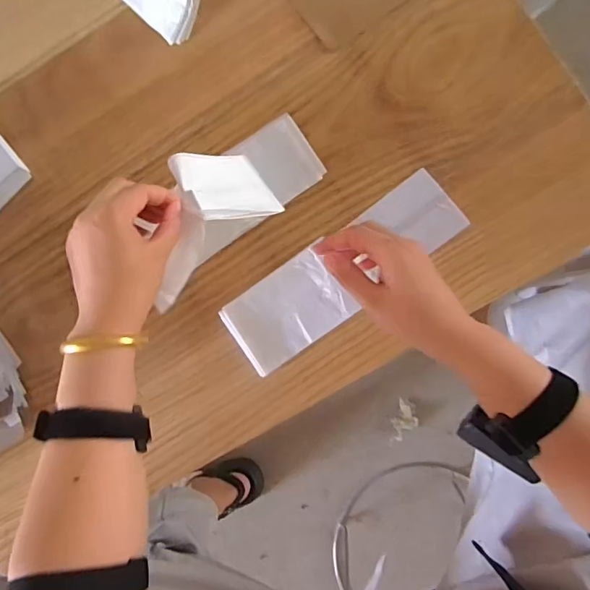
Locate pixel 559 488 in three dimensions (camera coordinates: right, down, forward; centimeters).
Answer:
(18.8, 13.7, 34.5)

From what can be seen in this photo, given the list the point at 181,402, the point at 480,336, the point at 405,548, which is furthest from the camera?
the point at 405,548

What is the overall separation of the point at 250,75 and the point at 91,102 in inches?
7.10

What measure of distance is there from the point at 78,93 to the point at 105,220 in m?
0.263

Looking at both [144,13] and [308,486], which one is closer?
[144,13]

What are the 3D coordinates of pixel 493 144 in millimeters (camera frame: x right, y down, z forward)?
(202, -152, 494)

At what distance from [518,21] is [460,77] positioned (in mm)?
84

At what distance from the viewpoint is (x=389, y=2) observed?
1.704 ft

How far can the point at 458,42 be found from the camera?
20.17 inches

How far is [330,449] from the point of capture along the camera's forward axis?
1.007 meters

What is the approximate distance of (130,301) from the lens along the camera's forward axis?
15.07 inches

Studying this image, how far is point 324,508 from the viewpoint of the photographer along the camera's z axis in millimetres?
1003

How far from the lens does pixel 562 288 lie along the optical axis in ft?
1.724

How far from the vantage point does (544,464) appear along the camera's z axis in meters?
0.350

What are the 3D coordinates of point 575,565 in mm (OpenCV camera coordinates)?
(232, 223, 402)

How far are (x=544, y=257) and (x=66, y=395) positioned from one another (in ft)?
1.422

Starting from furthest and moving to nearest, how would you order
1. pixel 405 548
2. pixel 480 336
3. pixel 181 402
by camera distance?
pixel 405 548, pixel 181 402, pixel 480 336

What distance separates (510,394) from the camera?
1.148ft

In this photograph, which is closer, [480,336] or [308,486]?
[480,336]

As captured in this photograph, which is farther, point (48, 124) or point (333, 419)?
point (333, 419)

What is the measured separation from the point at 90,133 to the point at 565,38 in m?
1.068

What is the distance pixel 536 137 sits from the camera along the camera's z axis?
0.489 meters

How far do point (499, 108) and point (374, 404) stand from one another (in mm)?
646
